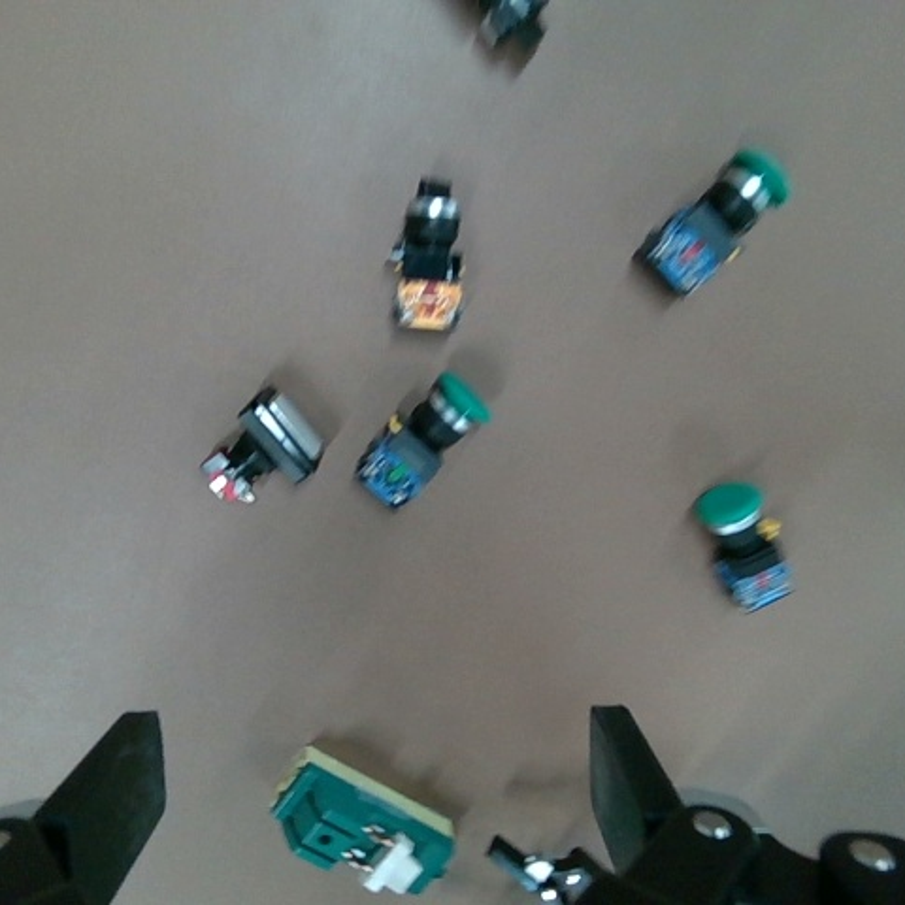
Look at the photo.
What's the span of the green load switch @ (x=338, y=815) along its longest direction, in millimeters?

about 123 mm

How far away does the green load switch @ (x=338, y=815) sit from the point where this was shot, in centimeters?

about 44.6 cm

